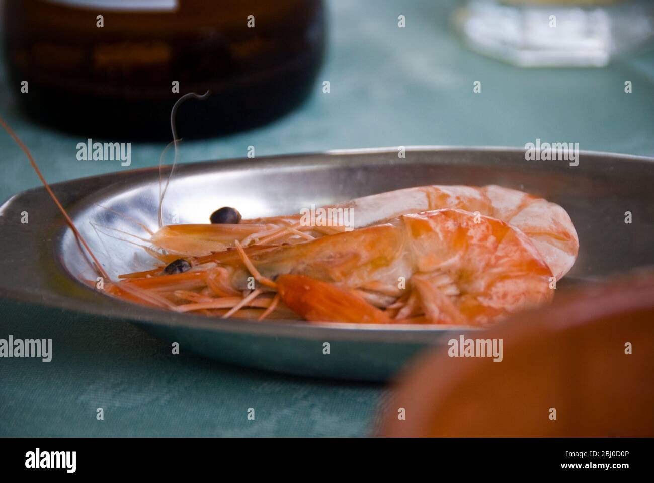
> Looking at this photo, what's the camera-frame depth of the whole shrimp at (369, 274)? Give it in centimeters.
29.1 centimetres.
